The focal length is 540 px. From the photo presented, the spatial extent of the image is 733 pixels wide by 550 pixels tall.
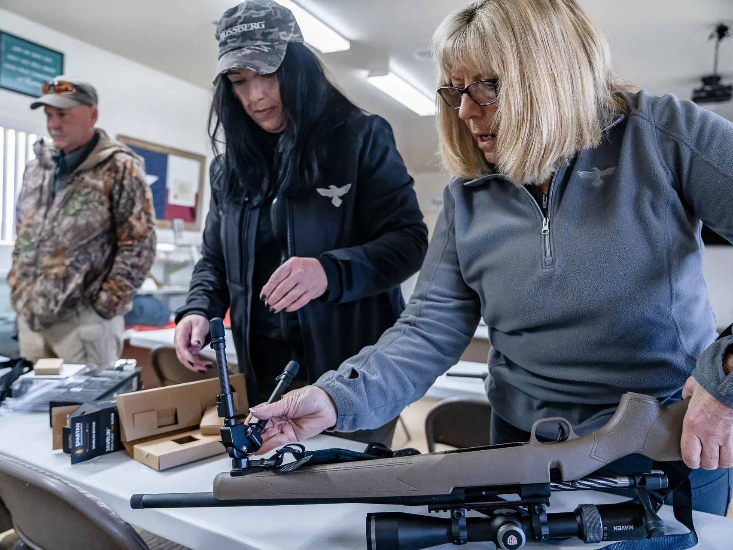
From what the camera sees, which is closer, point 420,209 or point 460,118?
point 460,118

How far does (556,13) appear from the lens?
0.82 meters

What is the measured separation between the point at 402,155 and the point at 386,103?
3.06 m

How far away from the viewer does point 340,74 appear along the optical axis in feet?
13.0

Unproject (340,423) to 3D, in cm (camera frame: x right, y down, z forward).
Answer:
(-4, 24, 87)

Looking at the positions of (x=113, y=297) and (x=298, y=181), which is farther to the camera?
(x=113, y=297)

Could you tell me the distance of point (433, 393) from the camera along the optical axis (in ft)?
6.46

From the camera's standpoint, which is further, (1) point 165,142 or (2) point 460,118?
(1) point 165,142

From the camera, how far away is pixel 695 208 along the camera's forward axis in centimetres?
79

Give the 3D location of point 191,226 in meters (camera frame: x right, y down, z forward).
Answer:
(-1.63, -0.46, 5.00)

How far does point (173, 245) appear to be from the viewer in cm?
433

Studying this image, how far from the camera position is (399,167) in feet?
4.31

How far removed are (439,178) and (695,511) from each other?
4.65ft

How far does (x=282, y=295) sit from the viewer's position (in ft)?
3.51

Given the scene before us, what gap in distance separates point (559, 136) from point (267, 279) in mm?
775

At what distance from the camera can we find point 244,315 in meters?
1.34

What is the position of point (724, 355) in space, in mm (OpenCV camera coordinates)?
(433, 98, 654)

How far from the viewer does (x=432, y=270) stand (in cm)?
104

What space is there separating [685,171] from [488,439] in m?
1.18

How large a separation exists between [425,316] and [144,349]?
7.75 feet

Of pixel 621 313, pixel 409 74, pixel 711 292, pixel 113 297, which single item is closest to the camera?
pixel 621 313

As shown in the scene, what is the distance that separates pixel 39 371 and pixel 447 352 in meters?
1.17

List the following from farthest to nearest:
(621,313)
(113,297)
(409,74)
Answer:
(409,74) > (113,297) > (621,313)
